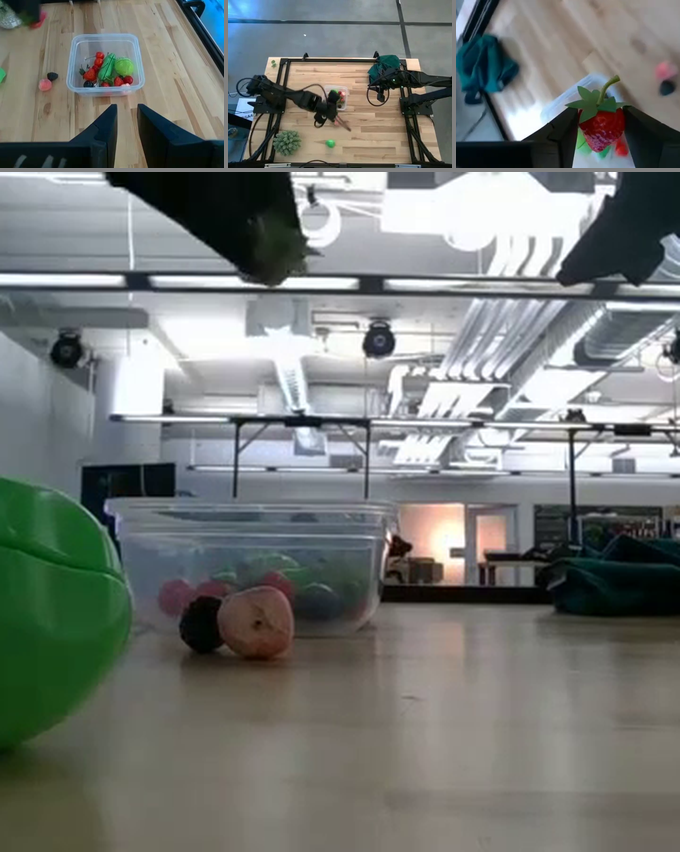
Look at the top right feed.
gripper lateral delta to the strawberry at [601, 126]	left: 3 mm
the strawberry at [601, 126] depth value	91 mm
